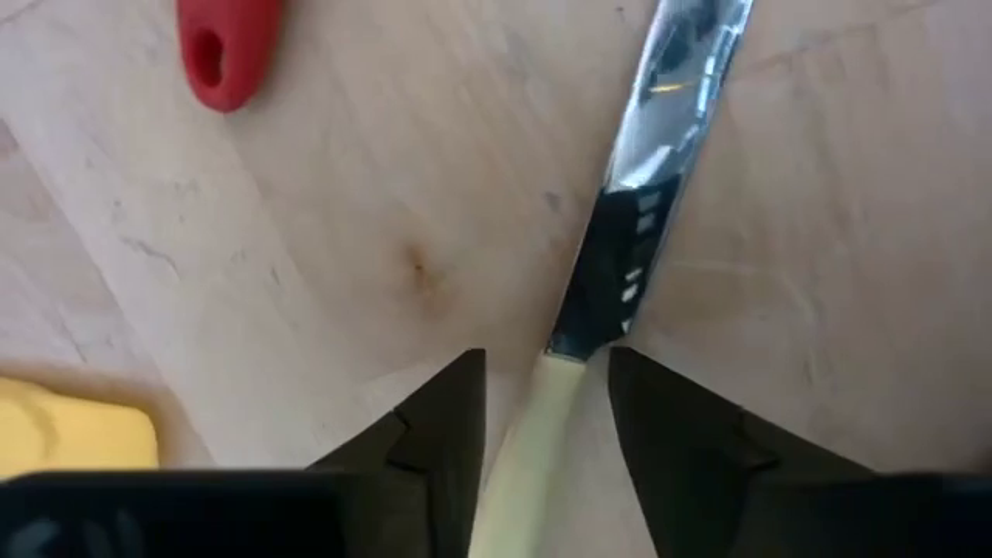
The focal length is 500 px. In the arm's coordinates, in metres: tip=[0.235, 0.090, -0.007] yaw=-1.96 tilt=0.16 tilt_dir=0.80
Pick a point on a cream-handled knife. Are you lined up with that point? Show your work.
Cream-handled knife: at (622, 265)
Where the gripper would land: (549, 367)
Gap right in the picture: about 0.014 m
Gap up in the picture: about 0.024 m
Picture right, in the arm's axes = (cos(yaw), sin(yaw)) = (cos(-1.96), sin(-1.96)) = (-0.379, -0.925)
Picture up, in the arm's axes = (-sin(yaw), cos(yaw)) = (0.925, -0.379)
Move = gap right * picture right + gap up * picture up = 0.014 * (-0.379, -0.925) + 0.024 * (0.925, -0.379) = (0.017, -0.022) m
Goal = tip + move = (0.235, 0.090) + (0.017, -0.022) = (0.252, 0.068) m
Distance to move = sqrt(0.017^2 + (-0.022)^2) = 0.028 m
Lined up (within 0.02 m)? 0.028 >= 0.02, so no
